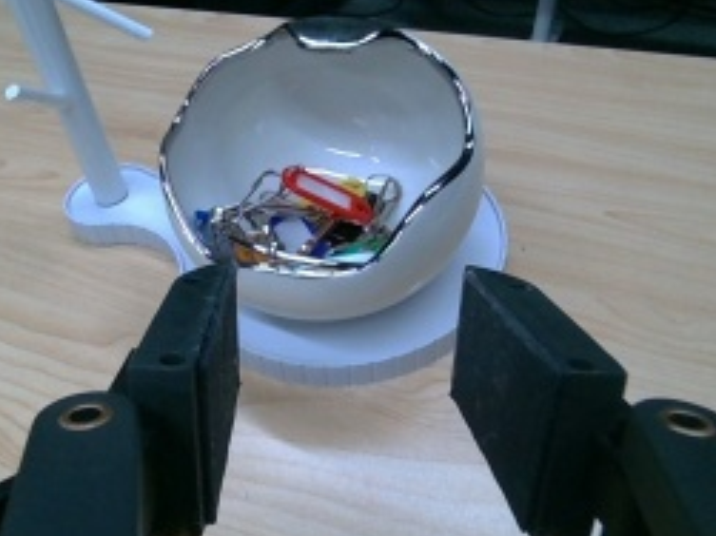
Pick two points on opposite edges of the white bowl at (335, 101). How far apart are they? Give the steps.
Physical span ≈ 13.1 cm
Edge pixels: (161, 168), (480, 168)
Span in pixels = 480 - 161 = 319 px
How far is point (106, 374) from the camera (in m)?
0.303
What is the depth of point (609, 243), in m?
0.314
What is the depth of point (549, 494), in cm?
7.9
